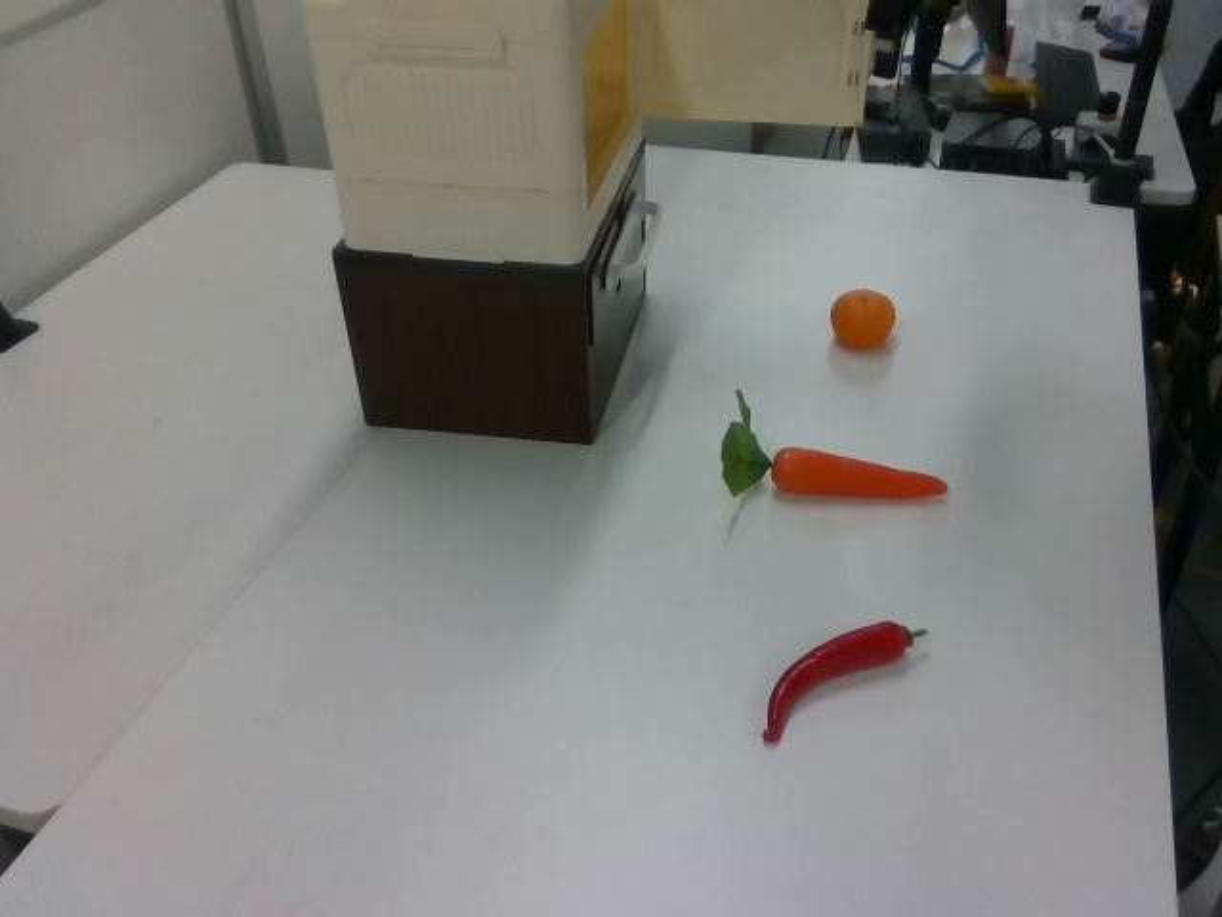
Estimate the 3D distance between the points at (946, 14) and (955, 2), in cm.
1.9
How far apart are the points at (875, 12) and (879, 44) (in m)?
0.034
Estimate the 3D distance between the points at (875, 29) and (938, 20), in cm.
11.8
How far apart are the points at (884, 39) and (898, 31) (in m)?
0.014
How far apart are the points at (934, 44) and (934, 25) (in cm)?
1.8
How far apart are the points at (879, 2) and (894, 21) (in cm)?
2.2
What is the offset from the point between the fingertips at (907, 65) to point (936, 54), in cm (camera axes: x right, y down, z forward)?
3.4, -1.9, 2.2
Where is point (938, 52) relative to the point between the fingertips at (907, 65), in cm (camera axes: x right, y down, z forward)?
3.5, -2.0, 2.0
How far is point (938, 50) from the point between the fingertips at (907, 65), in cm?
4.5
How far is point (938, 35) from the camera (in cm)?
113.6
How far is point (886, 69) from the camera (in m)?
1.079
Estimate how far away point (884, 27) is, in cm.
104.4
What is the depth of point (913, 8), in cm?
105.3
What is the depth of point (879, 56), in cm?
107.8
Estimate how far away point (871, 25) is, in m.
1.051
